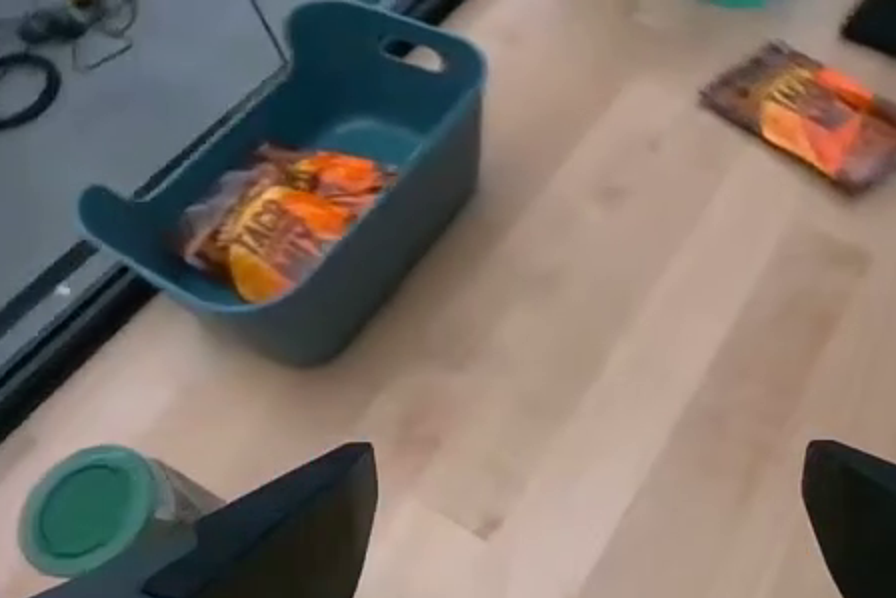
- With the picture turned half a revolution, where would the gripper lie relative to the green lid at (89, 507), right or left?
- Left
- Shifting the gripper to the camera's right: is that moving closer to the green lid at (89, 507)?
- No
